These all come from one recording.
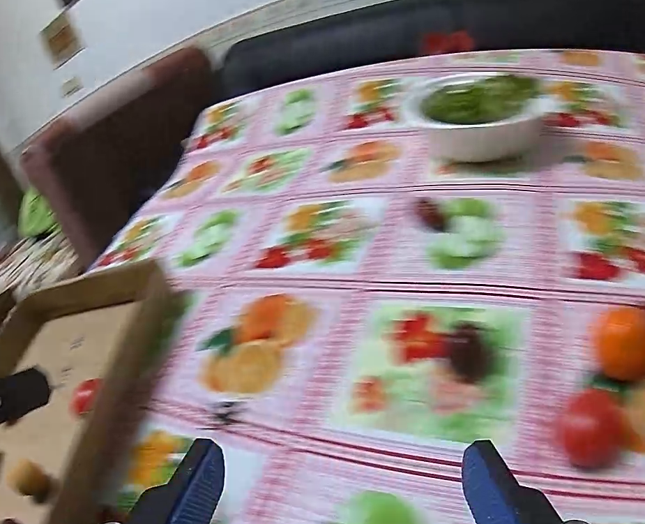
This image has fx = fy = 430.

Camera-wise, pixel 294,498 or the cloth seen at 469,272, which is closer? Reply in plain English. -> In the comparison between pixel 294,498 and the cloth seen at 469,272, the closer to the camera is pixel 294,498.
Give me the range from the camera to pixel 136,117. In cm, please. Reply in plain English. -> Measured from the camera, pixel 136,117 is 145.9 cm away.
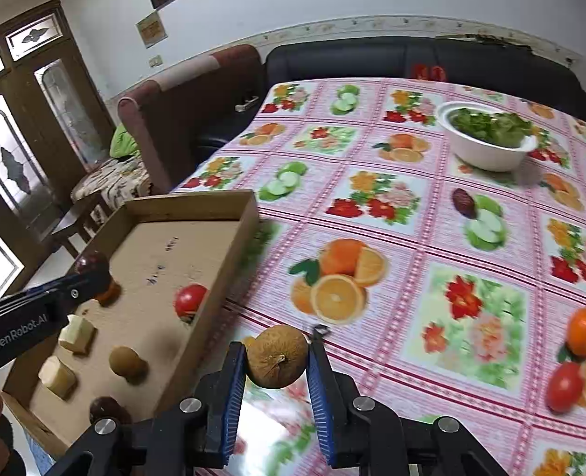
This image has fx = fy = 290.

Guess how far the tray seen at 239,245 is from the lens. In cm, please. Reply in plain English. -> Relative to the camera, the tray seen at 239,245 sits at a depth of 25.7 cm.
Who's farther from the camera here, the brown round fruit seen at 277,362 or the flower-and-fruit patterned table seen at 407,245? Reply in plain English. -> Measured from the camera, the farther of the brown round fruit seen at 277,362 and the flower-and-fruit patterned table seen at 407,245 is the flower-and-fruit patterned table.
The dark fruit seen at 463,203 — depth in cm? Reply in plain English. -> The dark fruit seen at 463,203 lies at roughly 25.4 cm from the camera.
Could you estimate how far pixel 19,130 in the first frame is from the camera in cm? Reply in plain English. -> Along the camera's viewing axis, pixel 19,130 in the first frame is 252.7 cm out.
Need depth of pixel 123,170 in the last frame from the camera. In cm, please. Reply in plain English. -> The range from the camera to pixel 123,170 in the last frame is 185.0 cm.
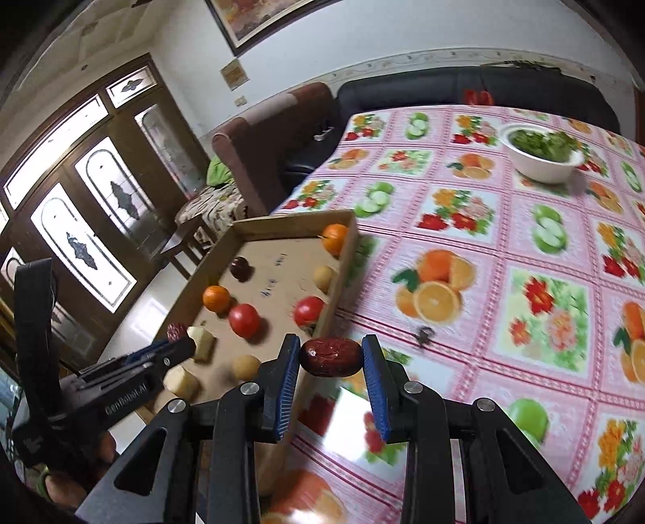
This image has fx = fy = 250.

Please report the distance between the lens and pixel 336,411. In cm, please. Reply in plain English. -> From the viewpoint of this photo, pixel 336,411 is 17.5 cm away.
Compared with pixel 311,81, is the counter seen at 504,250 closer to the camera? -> yes
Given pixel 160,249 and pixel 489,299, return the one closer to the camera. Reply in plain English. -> Between pixel 160,249 and pixel 489,299, the one more in the foreground is pixel 489,299.
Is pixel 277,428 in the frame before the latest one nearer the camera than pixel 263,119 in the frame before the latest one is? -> yes
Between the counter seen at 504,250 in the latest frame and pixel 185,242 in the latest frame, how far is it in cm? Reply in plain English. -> The segment joining pixel 185,242 in the latest frame and the counter seen at 504,250 in the latest frame has a length of 176.7 cm.
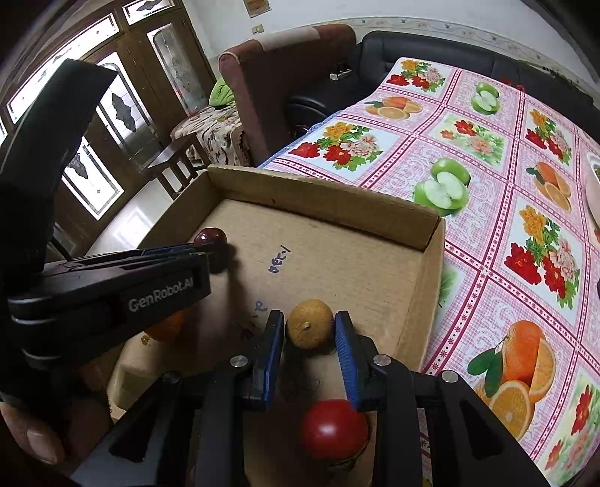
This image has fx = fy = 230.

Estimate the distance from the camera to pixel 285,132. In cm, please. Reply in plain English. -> In camera coordinates, pixel 285,132 has a depth of 119.8 cm.
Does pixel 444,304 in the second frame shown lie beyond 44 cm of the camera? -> no
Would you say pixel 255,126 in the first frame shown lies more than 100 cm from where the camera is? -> no
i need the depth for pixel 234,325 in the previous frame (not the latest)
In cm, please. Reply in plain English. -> From the lens, pixel 234,325 in the previous frame (not the latest) is about 23.0 cm away.
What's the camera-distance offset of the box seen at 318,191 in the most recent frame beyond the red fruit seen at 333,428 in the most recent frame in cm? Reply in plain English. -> Seen from the camera, the box seen at 318,191 in the most recent frame lies further off than the red fruit seen at 333,428 in the most recent frame by about 7.6 cm.
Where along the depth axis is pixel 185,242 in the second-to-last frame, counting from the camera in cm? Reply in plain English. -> As far as I can tell, pixel 185,242 in the second-to-last frame is 151.0 cm from the camera.
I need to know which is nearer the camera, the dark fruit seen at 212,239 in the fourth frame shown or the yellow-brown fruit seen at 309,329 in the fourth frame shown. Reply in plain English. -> Of the dark fruit seen at 212,239 in the fourth frame shown and the yellow-brown fruit seen at 309,329 in the fourth frame shown, nearest the camera position is the yellow-brown fruit.
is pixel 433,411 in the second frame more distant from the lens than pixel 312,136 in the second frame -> no
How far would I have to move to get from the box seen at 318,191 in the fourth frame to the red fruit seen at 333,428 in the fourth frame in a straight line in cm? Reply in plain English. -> Going straight from the box seen at 318,191 in the fourth frame to the red fruit seen at 333,428 in the fourth frame covers 14.2 cm.
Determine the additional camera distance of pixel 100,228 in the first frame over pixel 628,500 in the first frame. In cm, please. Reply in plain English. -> From the camera, pixel 100,228 in the first frame is more distant than pixel 628,500 in the first frame by 124.0 cm.
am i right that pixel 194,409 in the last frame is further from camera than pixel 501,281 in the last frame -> no
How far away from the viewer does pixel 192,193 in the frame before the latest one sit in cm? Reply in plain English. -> The z-distance from the camera to pixel 192,193 in the frame before the latest one is 276.0 cm.
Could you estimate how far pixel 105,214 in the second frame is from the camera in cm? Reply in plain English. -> From the lens, pixel 105,214 in the second frame is about 164.7 cm away.
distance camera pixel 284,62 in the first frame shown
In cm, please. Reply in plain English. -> From where the picture was taken, pixel 284,62 in the first frame shown is about 152.7 cm away.
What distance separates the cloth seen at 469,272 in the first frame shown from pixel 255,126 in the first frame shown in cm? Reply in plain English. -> distance from the cloth seen at 469,272 in the first frame shown to pixel 255,126 in the first frame shown is roughly 41.3 cm
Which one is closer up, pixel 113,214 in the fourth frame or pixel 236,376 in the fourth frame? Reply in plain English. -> Of pixel 113,214 in the fourth frame and pixel 236,376 in the fourth frame, the camera is closer to pixel 236,376 in the fourth frame.
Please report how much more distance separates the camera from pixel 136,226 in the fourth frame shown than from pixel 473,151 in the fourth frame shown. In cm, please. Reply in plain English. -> Relative to pixel 473,151 in the fourth frame shown, pixel 136,226 in the fourth frame shown is further back by 161.6 cm.
